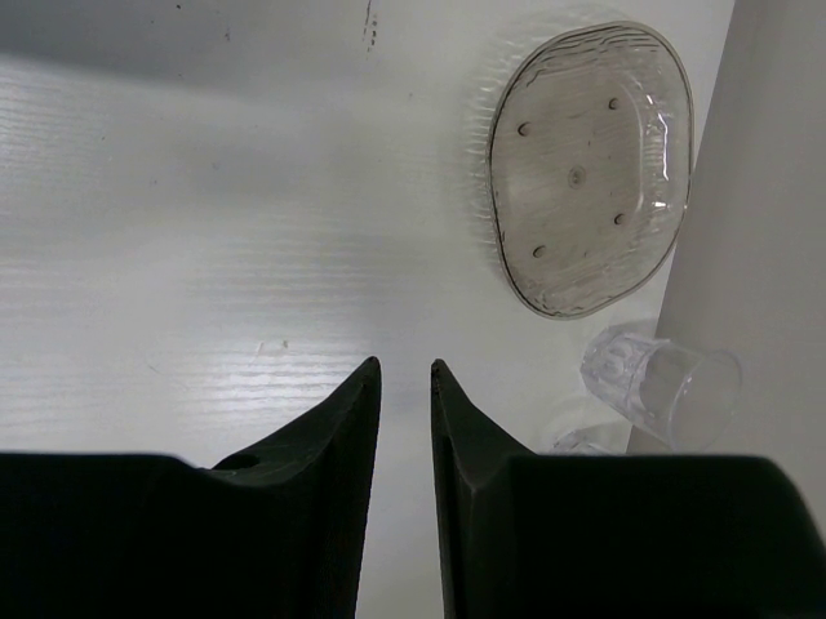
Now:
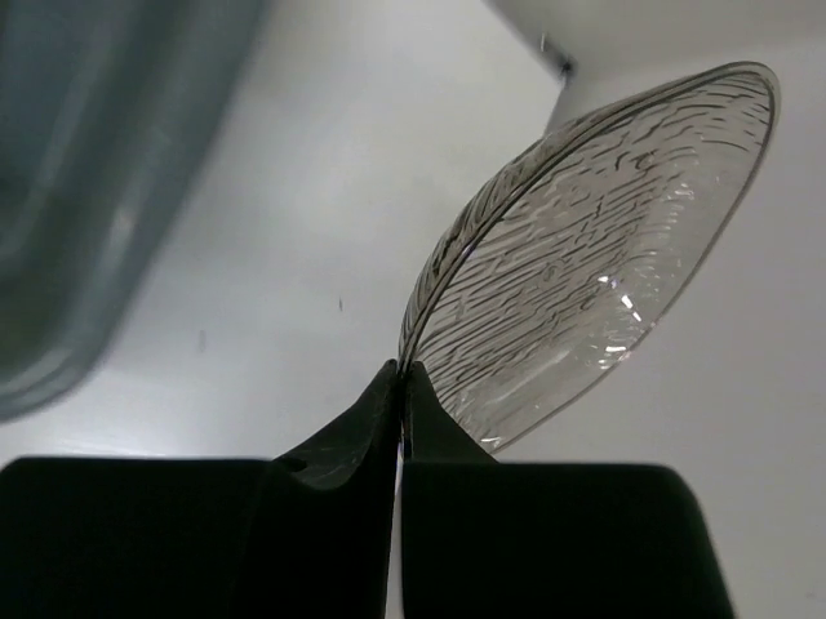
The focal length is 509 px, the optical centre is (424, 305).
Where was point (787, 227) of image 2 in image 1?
out of view
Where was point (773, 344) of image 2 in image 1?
out of view
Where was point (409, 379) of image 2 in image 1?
on the gripper
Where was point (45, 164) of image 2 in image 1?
out of view
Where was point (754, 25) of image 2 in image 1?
out of view
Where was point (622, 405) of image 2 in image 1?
out of view
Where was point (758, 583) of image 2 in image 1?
out of view
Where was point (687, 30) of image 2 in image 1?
out of view
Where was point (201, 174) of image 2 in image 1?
out of view
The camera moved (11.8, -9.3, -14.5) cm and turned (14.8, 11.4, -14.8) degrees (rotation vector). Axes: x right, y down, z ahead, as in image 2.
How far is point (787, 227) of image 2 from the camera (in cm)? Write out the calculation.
Match in image 1: out of view, so can't triangulate
Depth by eye ≈ 35.3 cm
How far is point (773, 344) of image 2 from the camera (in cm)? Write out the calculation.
Match in image 1: out of view, so can't triangulate
Depth by eye ≈ 33.5 cm
